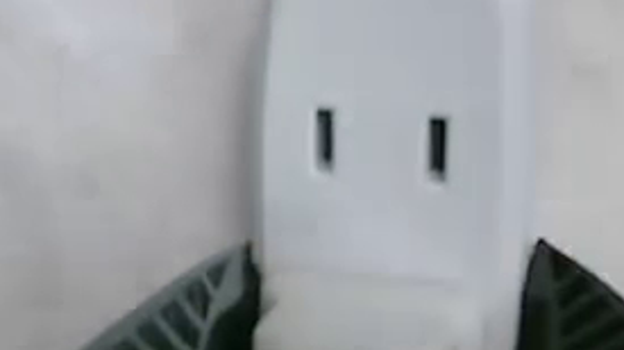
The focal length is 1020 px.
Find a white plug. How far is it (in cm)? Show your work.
Location: (391, 244)
Endpoints: (261, 197), (530, 239)
Span in pixels = √((530 - 261)² + (239 - 197)²) = 272 px
Real span ≈ 3.0 cm
Depth = focal length · real span / span in pixels = 1020 · 3.0 / 272 = 11.2 cm
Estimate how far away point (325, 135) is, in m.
0.12
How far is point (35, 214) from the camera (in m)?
0.14
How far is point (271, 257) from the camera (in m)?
0.12
